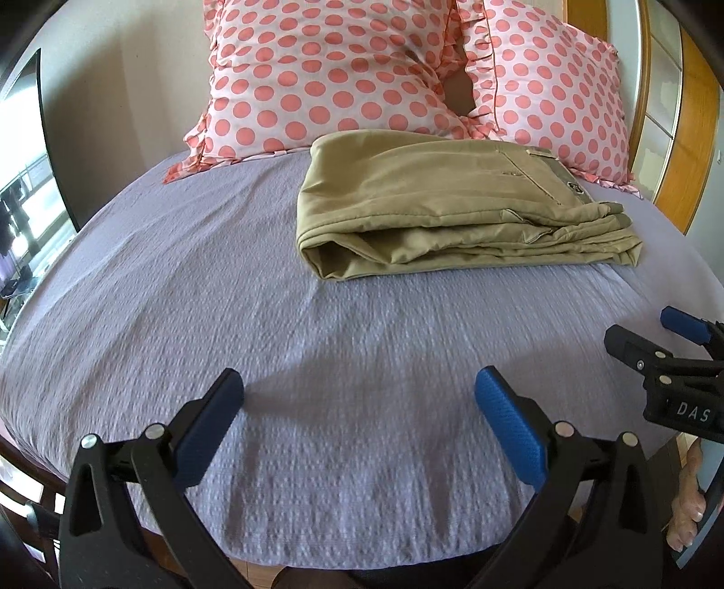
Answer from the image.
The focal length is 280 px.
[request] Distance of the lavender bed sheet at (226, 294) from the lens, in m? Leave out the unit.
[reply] 0.155
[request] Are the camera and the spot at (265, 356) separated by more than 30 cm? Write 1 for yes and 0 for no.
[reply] 0
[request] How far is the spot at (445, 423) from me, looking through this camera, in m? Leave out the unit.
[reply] 0.103
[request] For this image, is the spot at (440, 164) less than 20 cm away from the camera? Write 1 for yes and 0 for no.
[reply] 0
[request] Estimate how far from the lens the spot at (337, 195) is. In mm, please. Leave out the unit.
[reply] 202
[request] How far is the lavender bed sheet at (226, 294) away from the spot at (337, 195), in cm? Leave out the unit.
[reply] 10.9
